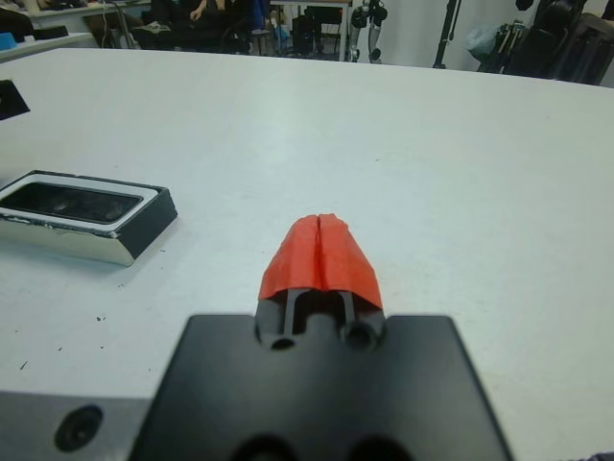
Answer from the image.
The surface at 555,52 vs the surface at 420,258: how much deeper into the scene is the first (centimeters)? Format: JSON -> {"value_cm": 121.8}
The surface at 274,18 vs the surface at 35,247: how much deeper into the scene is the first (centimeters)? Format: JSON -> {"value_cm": 257.4}
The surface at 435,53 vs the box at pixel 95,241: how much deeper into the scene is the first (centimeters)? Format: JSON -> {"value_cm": 211.8}
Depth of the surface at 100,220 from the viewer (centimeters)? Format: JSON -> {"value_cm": 15.1}
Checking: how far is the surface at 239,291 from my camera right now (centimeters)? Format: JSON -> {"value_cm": 14.2}
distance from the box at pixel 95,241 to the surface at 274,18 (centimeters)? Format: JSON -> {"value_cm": 341.7}
